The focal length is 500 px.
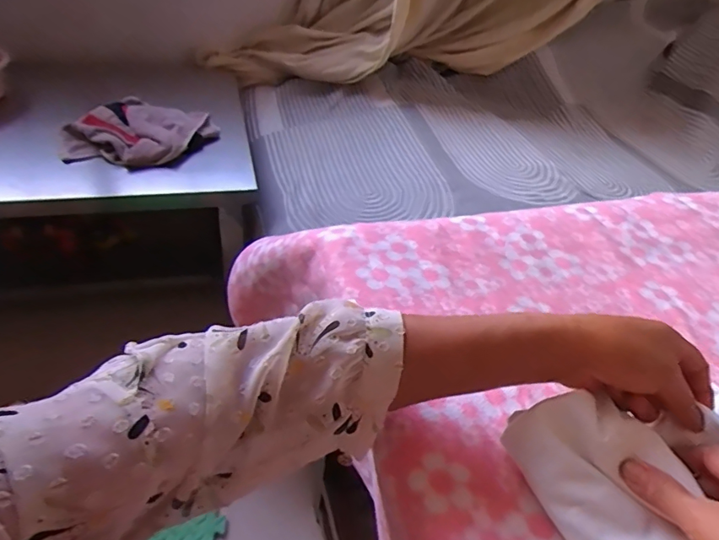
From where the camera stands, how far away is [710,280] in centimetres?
56.5

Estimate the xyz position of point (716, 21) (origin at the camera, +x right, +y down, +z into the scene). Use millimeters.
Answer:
(1200, -836, 1679)

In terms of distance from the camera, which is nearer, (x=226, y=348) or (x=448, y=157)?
(x=226, y=348)

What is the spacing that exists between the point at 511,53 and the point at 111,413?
1552 mm

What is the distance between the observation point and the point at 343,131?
50.71 inches

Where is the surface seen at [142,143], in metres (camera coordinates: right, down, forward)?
(-0.450, -0.261, 1.033)

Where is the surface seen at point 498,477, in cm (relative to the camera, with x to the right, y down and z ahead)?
(10.2, 15.1, 36.5)

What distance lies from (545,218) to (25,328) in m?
1.265

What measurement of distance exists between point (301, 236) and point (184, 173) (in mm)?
561

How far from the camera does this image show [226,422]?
0.993 feet

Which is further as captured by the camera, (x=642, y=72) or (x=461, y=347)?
(x=642, y=72)

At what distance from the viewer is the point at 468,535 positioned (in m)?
0.332

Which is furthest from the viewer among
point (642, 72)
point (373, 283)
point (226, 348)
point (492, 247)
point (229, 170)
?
point (642, 72)

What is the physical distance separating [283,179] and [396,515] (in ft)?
2.811

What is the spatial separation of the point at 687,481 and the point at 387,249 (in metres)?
0.320

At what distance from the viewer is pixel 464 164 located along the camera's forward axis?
1.181 meters

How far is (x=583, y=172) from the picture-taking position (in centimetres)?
118.7

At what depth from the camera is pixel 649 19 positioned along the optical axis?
5.749ft

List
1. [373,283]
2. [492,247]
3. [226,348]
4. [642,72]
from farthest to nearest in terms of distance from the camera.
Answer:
[642,72], [492,247], [373,283], [226,348]

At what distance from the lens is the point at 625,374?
336mm

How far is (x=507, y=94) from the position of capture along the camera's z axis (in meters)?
1.552

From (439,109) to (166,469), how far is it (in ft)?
4.194

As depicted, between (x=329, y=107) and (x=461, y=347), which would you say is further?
(x=329, y=107)
